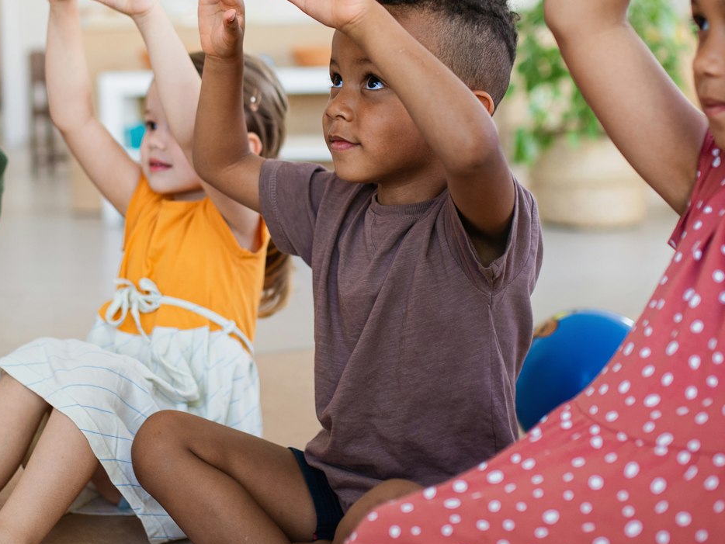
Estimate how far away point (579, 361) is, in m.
1.804
